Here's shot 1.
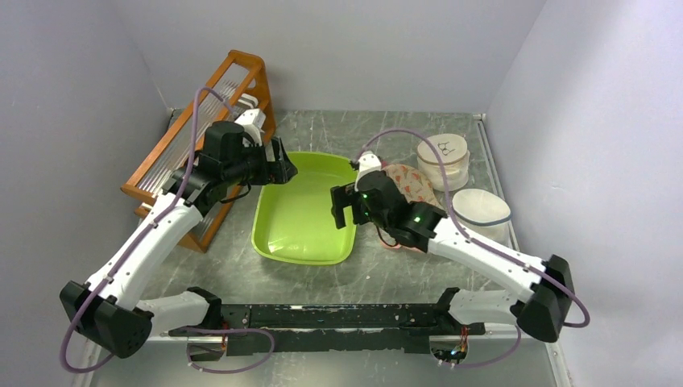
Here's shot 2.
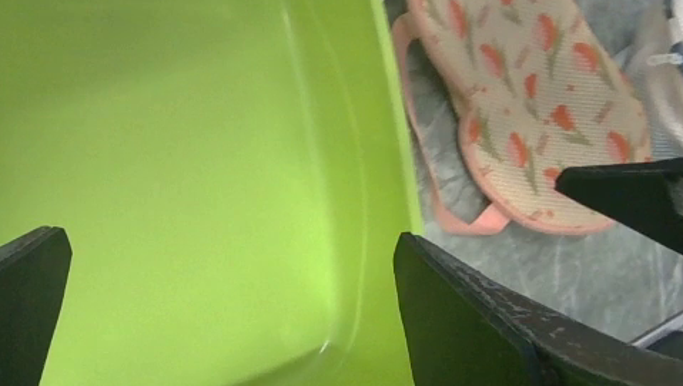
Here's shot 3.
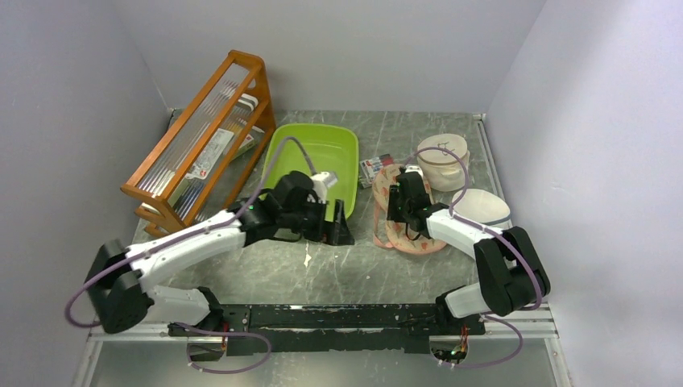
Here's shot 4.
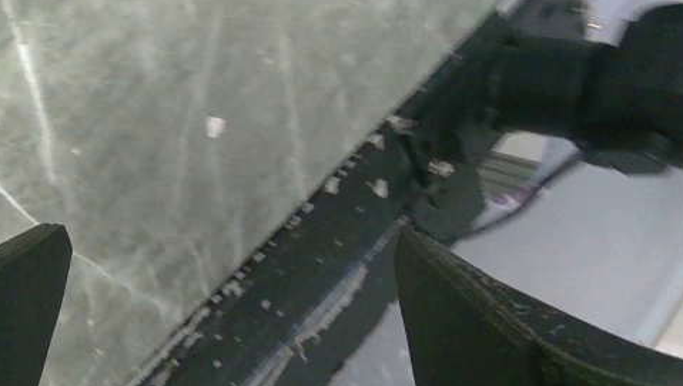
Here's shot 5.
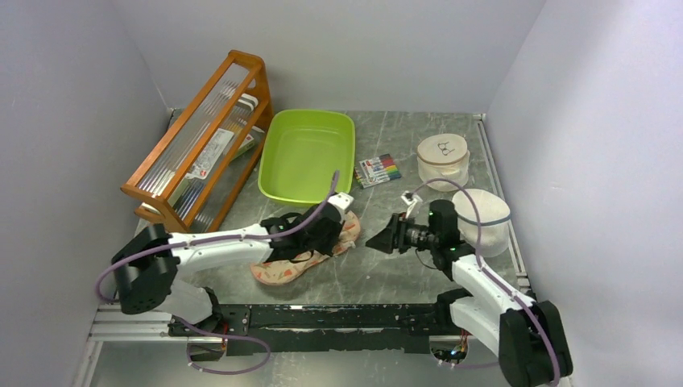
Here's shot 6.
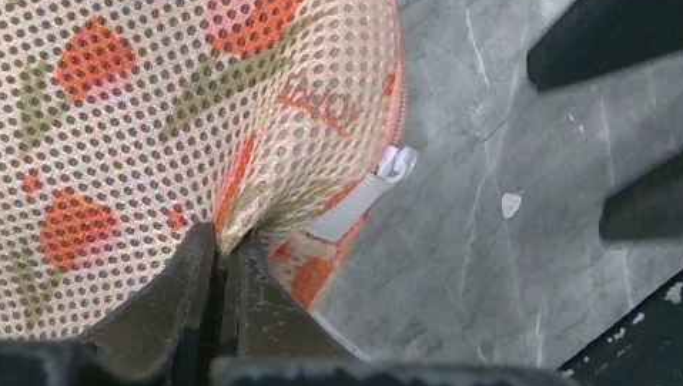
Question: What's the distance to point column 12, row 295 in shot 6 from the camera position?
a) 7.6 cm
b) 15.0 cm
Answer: b)

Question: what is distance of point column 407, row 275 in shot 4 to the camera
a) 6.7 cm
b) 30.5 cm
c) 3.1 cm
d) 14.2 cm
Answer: d)

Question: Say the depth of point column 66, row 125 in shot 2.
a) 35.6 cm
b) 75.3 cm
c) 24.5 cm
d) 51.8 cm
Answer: a)

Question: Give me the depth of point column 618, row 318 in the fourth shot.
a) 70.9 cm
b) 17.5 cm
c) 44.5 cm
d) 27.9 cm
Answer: a)

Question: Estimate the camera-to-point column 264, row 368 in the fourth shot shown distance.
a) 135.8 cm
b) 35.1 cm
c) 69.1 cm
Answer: b)

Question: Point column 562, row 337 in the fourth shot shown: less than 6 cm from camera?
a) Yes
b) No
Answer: b)

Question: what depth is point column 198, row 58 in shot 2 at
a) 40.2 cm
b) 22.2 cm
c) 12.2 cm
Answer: a)

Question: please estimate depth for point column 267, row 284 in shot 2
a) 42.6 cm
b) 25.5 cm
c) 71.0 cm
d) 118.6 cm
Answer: a)

